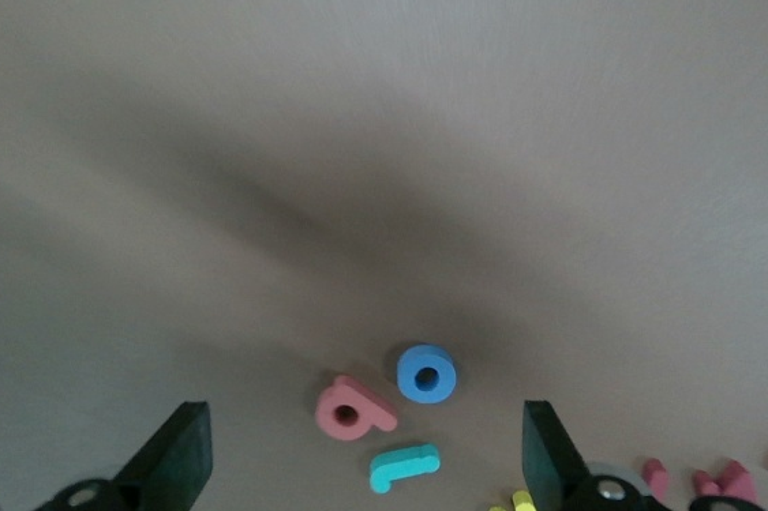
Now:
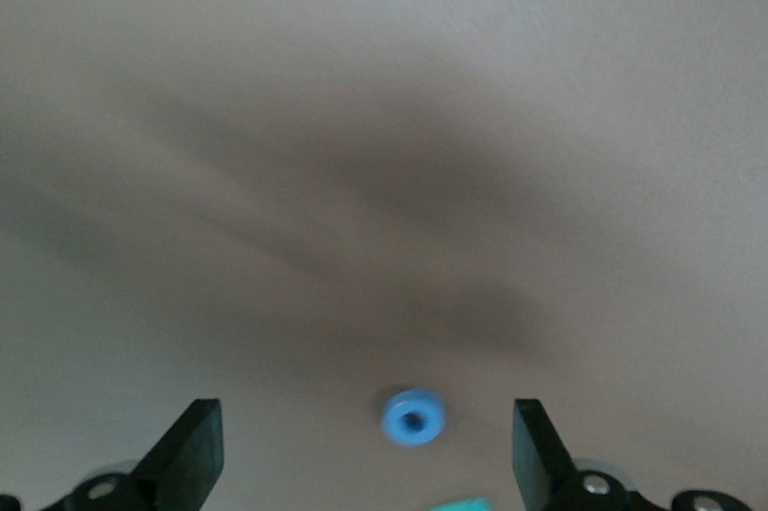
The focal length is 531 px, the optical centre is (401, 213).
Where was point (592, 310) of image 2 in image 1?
[552, 237]
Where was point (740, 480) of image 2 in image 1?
[688, 426]
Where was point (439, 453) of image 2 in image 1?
[392, 390]
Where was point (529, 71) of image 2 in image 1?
out of view
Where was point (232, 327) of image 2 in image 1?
[180, 240]
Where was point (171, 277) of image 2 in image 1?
[118, 179]
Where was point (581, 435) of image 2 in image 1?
[537, 374]
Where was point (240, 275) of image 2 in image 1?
[194, 181]
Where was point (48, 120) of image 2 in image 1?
out of view
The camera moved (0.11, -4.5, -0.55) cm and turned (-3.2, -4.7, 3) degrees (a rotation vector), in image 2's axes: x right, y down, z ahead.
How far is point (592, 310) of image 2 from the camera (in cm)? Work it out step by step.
In image 1: (552, 237)
Lens distortion: small
Without the rotation = (552, 237) rotated by (3.2, 4.7, -3) degrees = (601, 198)
Shift in y = 198 - 310 = -112 px
Pixels from centre = 198 - 213 = -15 px
Depth = (focal length × move down - pixels from centre × move ahead) / shift = (531 × (-4.5) - (-15) × (-0.55)) / (-112) = (-2389.5 - 8.25) / (-112) = -2397.75 / (-112) = 21.4 cm
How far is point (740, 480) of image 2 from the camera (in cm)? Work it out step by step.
In image 1: (688, 426)
Lens distortion: small
Without the rotation = (688, 426) rotated by (3.2, 4.7, -3) degrees = (751, 385)
Shift in y = 385 - 480 = -95 px
Pixels from centre = 385 - 213 = 172 px
Depth = (focal length × move down - pixels from centre × move ahead) / shift = (531 × (-4.5) - 172 × (-0.55)) / (-95) = (-2389.5 - (-94.6)) / (-95) = -2294.9 / (-95) = 24.2 cm
